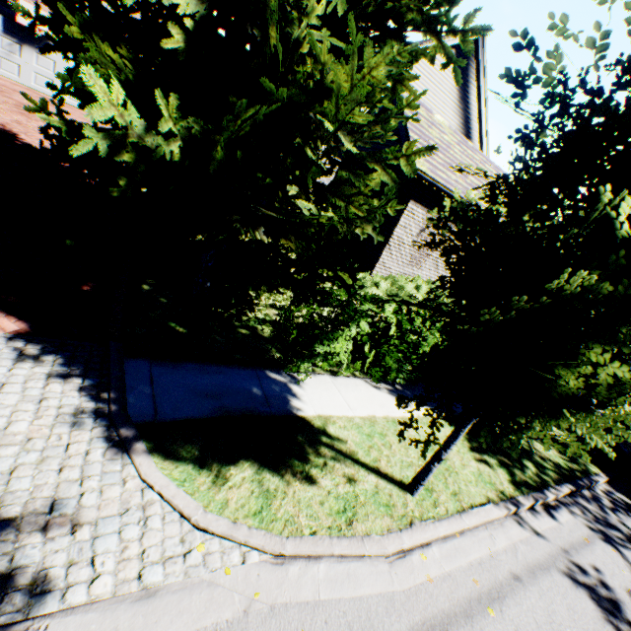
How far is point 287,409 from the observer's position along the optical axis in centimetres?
512

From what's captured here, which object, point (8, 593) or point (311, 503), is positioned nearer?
point (8, 593)

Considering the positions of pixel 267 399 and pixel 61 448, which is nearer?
pixel 61 448

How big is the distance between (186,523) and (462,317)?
12.4 feet

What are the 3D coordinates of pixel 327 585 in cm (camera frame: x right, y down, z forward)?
(12, 271, 318)

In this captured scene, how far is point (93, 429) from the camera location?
11.5 ft

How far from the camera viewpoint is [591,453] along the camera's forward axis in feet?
27.3

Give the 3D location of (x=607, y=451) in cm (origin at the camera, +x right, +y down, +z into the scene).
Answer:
(270, 125, 292)

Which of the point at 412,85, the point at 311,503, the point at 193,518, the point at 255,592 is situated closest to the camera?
the point at 255,592

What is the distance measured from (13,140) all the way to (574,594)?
1589 cm

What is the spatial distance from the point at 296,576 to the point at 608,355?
337cm

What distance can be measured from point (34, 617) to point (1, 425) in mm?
1816

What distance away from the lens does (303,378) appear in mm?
6145

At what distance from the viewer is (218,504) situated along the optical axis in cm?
333

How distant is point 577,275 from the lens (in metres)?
2.13

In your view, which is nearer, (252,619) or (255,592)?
(252,619)

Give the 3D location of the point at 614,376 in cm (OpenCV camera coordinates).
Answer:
(284, 58, 299)

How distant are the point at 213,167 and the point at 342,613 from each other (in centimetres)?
486

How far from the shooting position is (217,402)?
4.61m

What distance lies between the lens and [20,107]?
1208 centimetres

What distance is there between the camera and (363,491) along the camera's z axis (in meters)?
4.31

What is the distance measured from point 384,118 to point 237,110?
128 inches

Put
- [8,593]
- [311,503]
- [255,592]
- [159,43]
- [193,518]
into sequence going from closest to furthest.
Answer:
1. [8,593]
2. [255,592]
3. [193,518]
4. [311,503]
5. [159,43]
